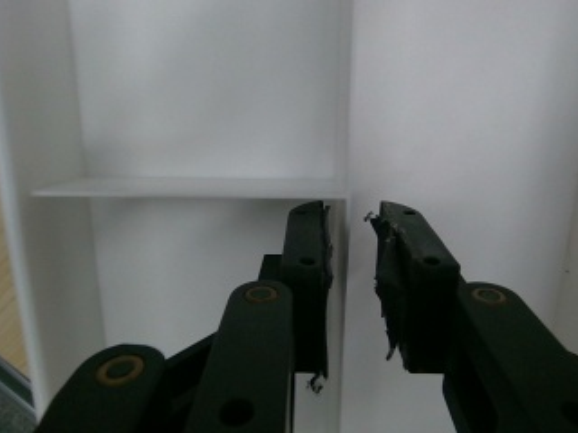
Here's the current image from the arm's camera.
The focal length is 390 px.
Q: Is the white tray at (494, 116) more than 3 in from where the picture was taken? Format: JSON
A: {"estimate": true}
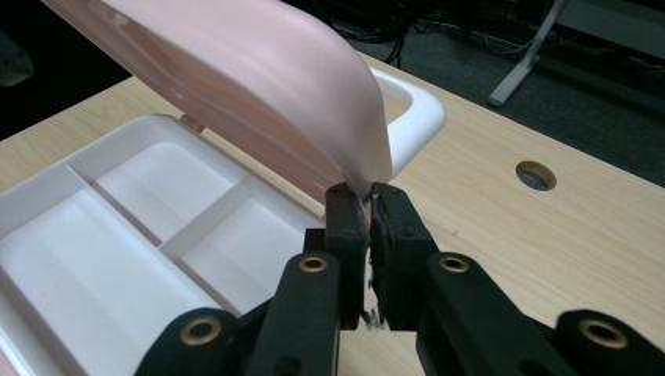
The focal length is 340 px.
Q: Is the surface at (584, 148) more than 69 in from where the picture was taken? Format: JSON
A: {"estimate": false}
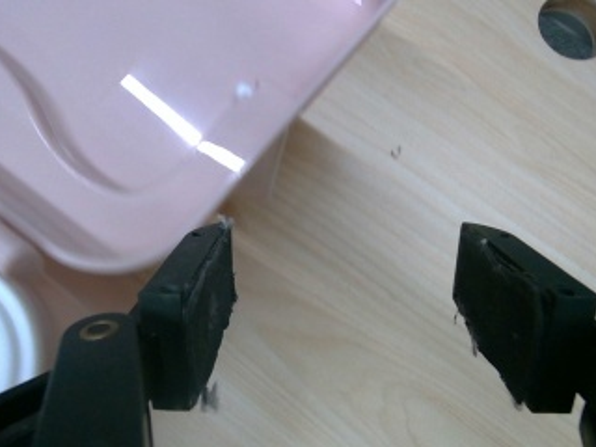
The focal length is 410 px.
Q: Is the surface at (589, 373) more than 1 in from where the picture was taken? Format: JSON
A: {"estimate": true}
